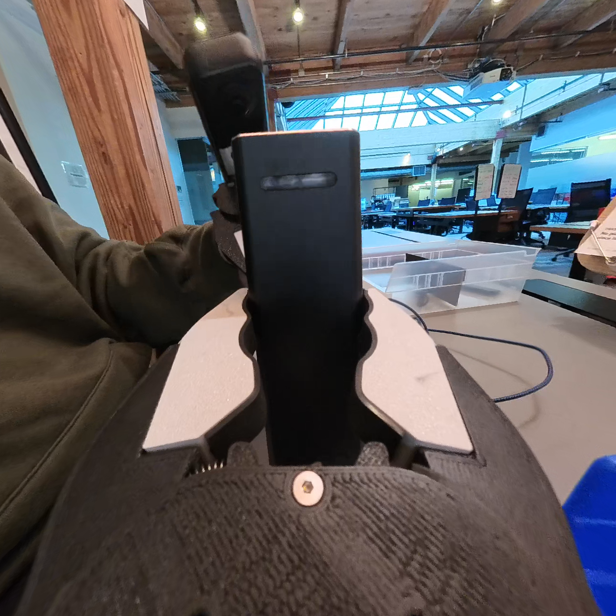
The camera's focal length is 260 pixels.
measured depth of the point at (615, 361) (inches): 12
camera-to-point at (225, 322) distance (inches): 4
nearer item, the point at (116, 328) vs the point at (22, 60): point at (116, 328)
